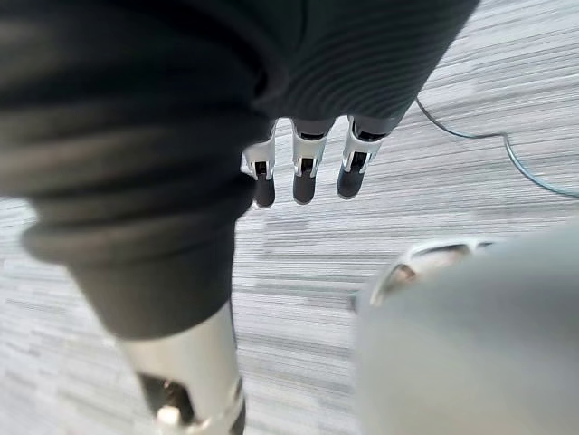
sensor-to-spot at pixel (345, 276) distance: 22.5 inches
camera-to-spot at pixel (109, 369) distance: 32.5 inches
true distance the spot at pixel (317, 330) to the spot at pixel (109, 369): 26.8 inches
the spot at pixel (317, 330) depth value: 22.7 inches
